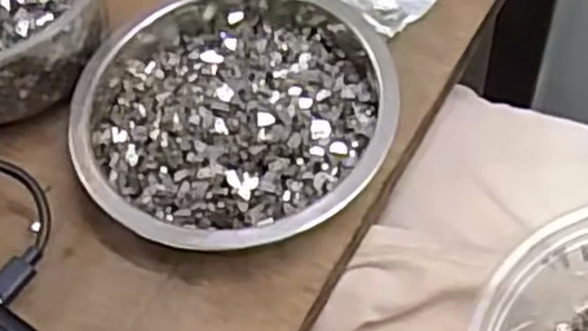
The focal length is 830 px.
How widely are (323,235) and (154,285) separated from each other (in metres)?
0.06

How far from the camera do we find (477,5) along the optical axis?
0.37 metres

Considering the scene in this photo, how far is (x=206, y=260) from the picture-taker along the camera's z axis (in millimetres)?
311

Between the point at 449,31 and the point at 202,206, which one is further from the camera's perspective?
the point at 449,31

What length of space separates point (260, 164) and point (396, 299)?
74 mm

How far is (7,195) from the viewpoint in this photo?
33.6cm

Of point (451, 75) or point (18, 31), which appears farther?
point (451, 75)

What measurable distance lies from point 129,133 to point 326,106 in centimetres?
7.8

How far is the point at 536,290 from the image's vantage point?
0.32 meters

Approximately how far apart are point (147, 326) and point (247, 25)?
0.14 metres

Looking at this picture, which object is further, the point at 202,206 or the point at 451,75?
the point at 451,75

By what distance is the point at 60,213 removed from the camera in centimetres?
32.6

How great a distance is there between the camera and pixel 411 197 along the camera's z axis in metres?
0.36

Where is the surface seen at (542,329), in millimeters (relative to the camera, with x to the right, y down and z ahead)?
(93, 61, 308)

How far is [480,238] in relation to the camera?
33.7 centimetres

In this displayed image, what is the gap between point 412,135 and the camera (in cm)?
33.4

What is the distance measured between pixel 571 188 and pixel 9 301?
8.90 inches

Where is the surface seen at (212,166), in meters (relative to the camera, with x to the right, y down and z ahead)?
(-0.029, 0.000, 0.300)

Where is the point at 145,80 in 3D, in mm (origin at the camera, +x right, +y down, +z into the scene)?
(-61, -35, 348)

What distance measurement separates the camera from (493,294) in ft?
0.88

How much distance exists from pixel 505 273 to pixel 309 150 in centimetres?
8.2
